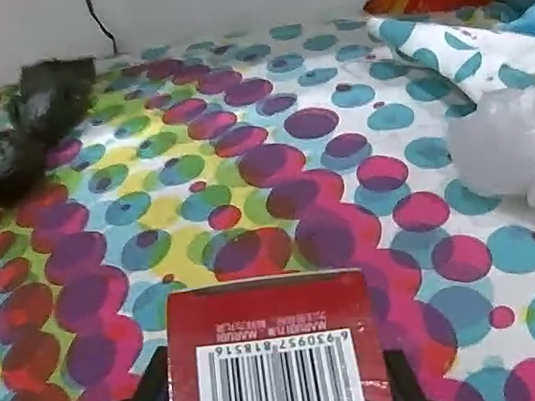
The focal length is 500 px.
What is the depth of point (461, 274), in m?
0.17
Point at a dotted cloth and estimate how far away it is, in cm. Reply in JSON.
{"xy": [293, 150], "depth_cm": 24.2}
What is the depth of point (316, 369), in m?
0.09
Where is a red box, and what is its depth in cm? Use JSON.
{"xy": [279, 388], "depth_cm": 9.0}
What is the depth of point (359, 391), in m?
0.09
